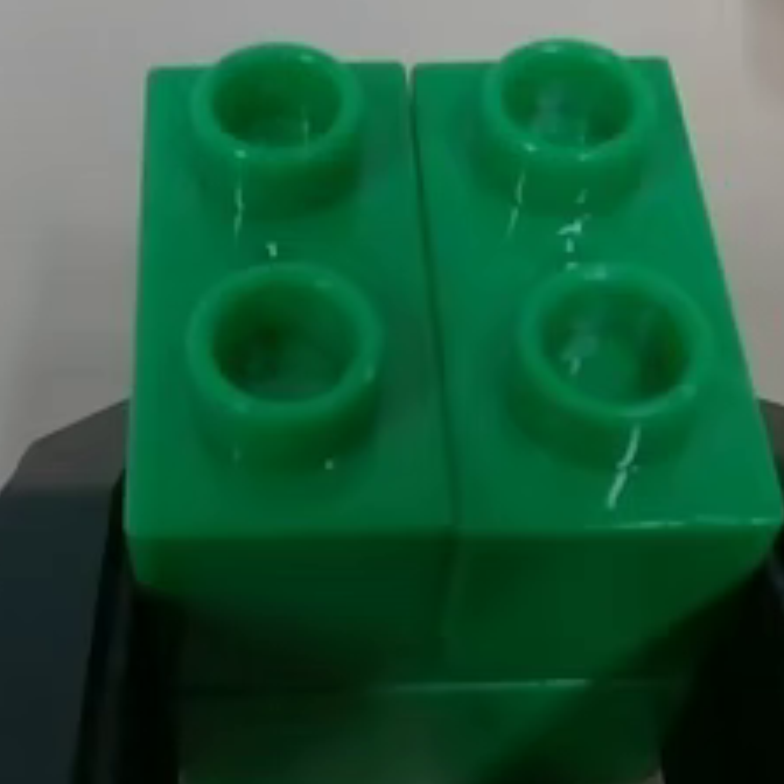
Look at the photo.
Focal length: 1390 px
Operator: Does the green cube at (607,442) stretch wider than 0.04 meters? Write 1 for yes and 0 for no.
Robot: 0
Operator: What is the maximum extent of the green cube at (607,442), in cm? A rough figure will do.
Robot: Around 4 centimeters.
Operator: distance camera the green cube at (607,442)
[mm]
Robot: Around 68 millimeters.
